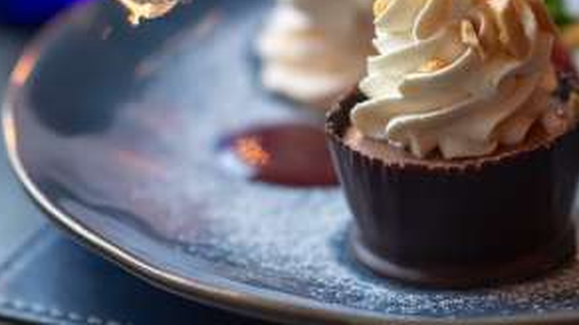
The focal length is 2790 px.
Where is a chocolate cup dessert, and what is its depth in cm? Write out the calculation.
Location: (461, 203)
Edges: (349, 209), (572, 199)
Span in the image = sqrt((572 - 349)^2 + (209 - 199)^2) = 223 px
True span: about 4.4 cm
Distance from the camera = focal length * true span / span in the image = 2790 * 4.4 / 223 = 55.0 cm
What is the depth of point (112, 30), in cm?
64.8
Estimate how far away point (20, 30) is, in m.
0.724
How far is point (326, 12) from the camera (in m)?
0.638
